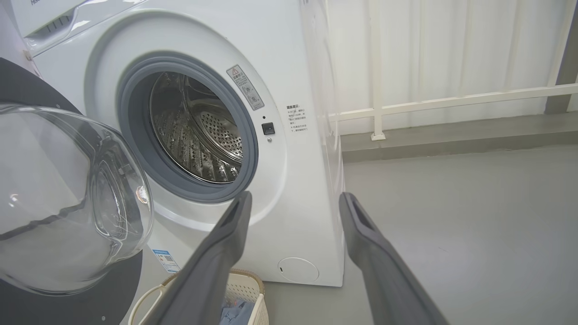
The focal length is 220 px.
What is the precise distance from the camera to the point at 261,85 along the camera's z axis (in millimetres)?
358

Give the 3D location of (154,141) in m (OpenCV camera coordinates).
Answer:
(-0.318, -0.049, 0.531)

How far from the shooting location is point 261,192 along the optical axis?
18.35 inches

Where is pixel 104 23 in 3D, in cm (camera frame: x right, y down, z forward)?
(-30.4, -23.3, 35.6)

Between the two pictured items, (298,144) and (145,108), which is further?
(145,108)

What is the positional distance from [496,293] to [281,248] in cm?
48.1

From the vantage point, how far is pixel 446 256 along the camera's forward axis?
561mm

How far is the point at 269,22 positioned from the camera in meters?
0.300

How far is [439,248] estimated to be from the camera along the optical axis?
0.587m

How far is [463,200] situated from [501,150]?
48.5 centimetres

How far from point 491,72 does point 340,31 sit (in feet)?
2.258

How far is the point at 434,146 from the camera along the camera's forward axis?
3.486 feet

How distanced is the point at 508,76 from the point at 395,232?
0.881 meters

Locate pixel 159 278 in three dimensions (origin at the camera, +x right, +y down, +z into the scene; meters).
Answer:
(-0.406, 0.374, 0.700)

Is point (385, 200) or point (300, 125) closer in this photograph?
point (300, 125)

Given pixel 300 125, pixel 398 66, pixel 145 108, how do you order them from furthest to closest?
pixel 398 66 > pixel 145 108 > pixel 300 125

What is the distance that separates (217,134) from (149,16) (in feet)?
1.489

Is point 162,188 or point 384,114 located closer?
point 162,188

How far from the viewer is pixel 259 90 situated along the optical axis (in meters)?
0.362

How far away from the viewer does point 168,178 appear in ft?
1.708

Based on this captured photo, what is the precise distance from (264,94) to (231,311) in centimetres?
46.3

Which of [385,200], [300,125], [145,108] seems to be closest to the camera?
[300,125]

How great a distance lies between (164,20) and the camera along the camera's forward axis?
0.345 meters
